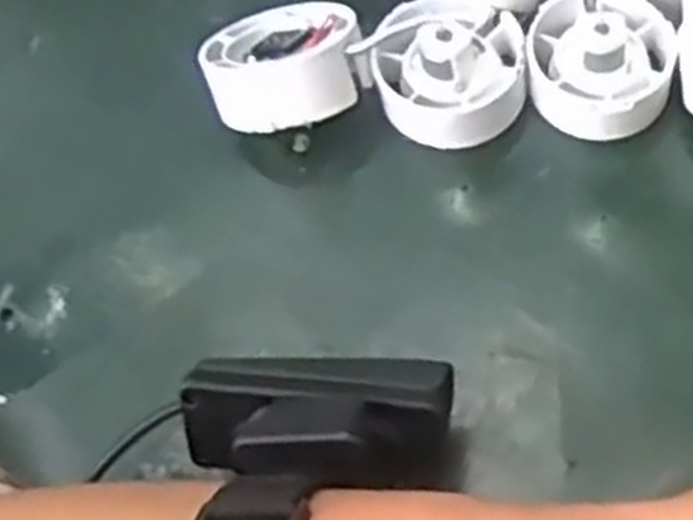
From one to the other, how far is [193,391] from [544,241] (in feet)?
0.41

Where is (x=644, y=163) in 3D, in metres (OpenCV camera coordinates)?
(0.109, -0.035, 0.380)

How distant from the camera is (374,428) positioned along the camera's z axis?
29.1 centimetres

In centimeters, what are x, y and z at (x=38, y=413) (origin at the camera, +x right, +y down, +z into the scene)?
(-9.2, 4.8, 38.0)

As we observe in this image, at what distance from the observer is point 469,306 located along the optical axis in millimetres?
357

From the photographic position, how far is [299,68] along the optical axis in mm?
367

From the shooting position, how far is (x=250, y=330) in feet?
1.24

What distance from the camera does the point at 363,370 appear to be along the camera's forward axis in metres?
0.31

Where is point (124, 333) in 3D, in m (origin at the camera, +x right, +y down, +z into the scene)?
(-0.069, 0.024, 0.390)

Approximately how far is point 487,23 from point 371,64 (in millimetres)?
45

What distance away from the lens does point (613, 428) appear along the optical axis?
0.32 meters

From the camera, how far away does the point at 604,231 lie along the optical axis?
0.37m

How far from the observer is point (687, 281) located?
0.35 metres

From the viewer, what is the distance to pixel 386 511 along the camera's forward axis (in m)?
0.26
